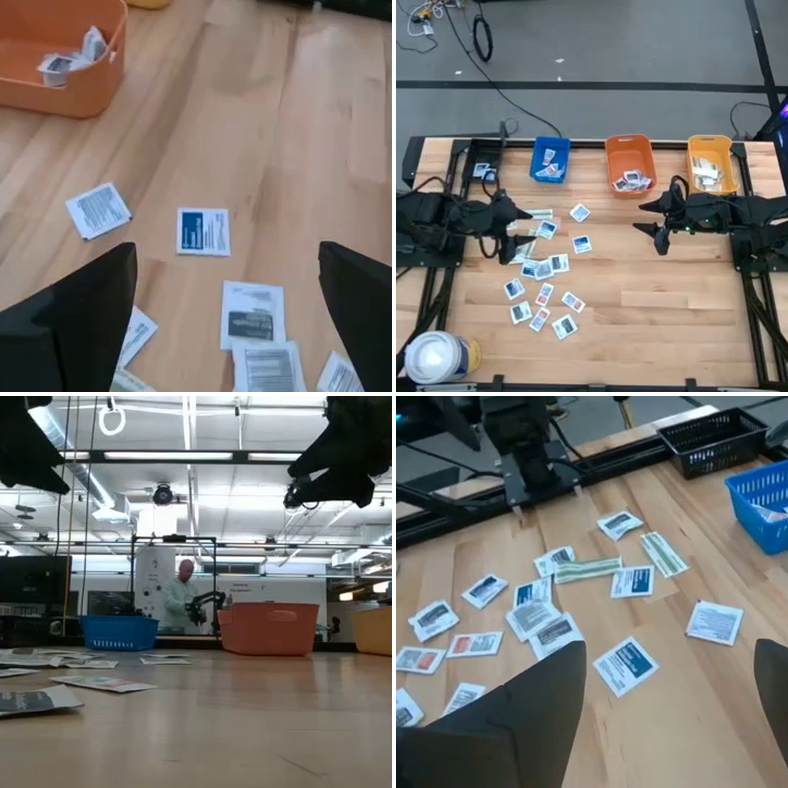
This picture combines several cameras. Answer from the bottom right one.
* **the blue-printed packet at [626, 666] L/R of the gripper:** Left.
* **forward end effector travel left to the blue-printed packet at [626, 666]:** 20.4 cm.
